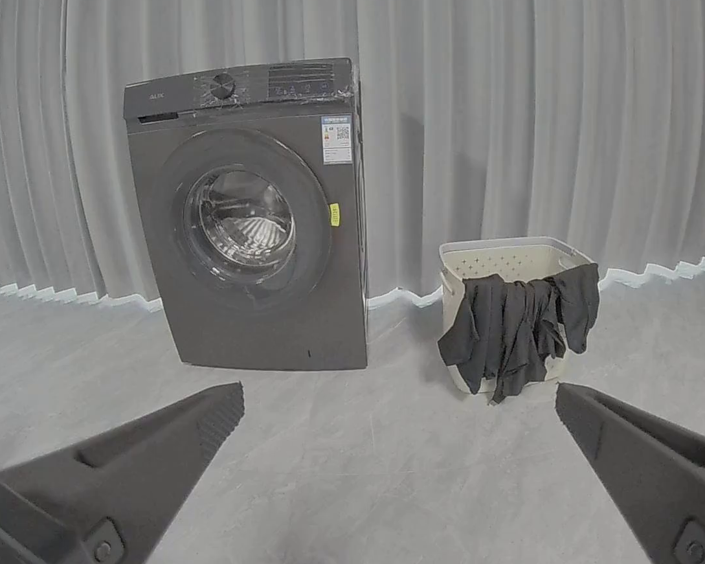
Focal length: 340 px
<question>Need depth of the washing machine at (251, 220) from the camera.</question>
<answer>93.5 cm.</answer>
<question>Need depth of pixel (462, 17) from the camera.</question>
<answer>90.1 cm.</answer>
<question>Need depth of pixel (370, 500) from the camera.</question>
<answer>65.7 cm.</answer>
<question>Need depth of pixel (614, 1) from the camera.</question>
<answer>76.5 cm.</answer>
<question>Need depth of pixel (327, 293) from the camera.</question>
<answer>90.4 cm.</answer>
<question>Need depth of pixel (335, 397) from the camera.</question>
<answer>93.6 cm.</answer>
